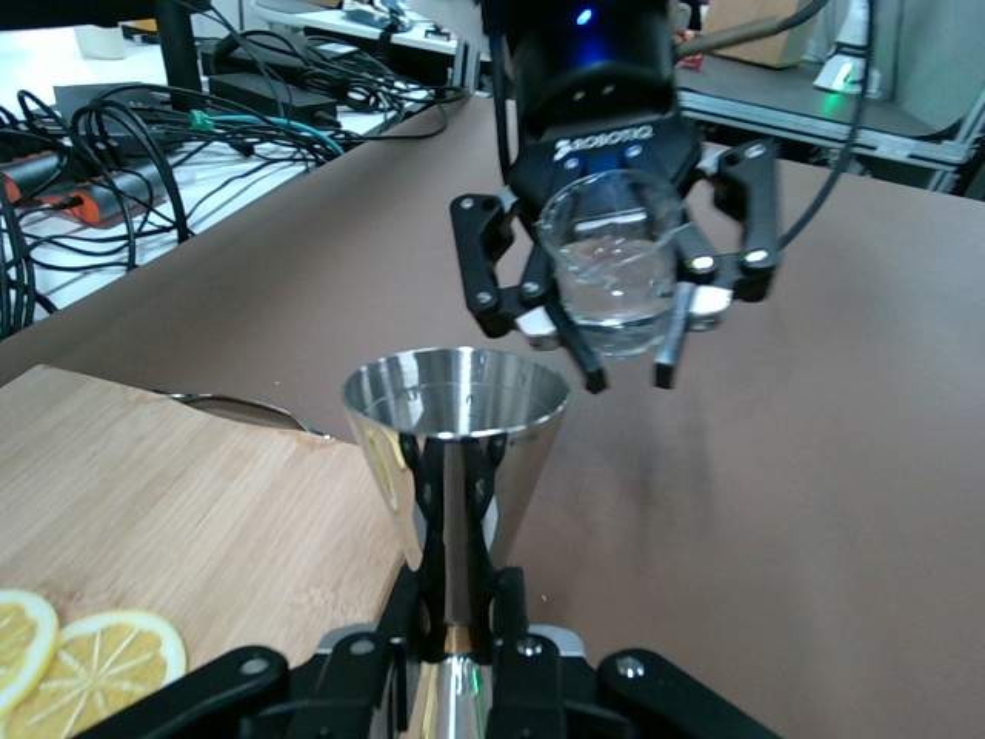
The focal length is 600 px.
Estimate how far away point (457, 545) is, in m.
0.12
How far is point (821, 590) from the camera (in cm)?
31.1
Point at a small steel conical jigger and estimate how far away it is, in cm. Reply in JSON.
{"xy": [442, 481], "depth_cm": 11.1}
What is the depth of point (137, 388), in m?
0.34
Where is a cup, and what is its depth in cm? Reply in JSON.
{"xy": [607, 227], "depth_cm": 22.3}
